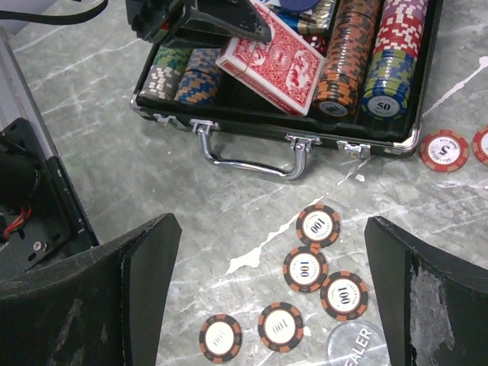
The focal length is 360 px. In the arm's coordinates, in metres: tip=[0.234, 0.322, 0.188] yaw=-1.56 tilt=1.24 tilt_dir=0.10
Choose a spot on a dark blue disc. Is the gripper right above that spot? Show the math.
Dark blue disc: at (294, 3)
Where the gripper would land: (330, 270)
Gap right in the image: about -0.017 m
Gap up in the image: about 0.260 m
Image right, in the arm's axes = (cos(yaw), sin(yaw)) = (cos(-1.56), sin(-1.56)) = (0.011, -1.000)
Image up, in the arm's axes = (-sin(yaw), cos(yaw)) = (1.000, 0.011)
Move = gap right * image right + gap up * image up = -0.017 * (0.011, -1.000) + 0.260 * (1.000, 0.011) = (0.260, 0.020) m
Target = tip + move = (0.234, 0.322) + (0.260, 0.020) = (0.494, 0.342) m
Length of the move = sqrt(0.260^2 + 0.020^2) = 0.261 m
Lined up (within 0.02 m)? 0.261 >= 0.02, so no
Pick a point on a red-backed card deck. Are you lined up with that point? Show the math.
Red-backed card deck: at (277, 66)
Where the gripper would land: (330, 270)
Gap right in the image: about -0.027 m
Gap up in the image: about 0.163 m
Image right, in the arm's axes = (cos(yaw), sin(yaw)) = (cos(-1.56), sin(-1.56)) = (0.011, -1.000)
Image up, in the arm's axes = (-sin(yaw), cos(yaw)) = (1.000, 0.011)
Move = gap right * image right + gap up * image up = -0.027 * (0.011, -1.000) + 0.163 * (1.000, 0.011) = (0.163, 0.029) m
Target = tip + move = (0.234, 0.322) + (0.163, 0.029) = (0.397, 0.351) m
Length of the move = sqrt(0.163^2 + 0.029^2) = 0.166 m
Lined up (within 0.02 m)? 0.166 >= 0.02, so no
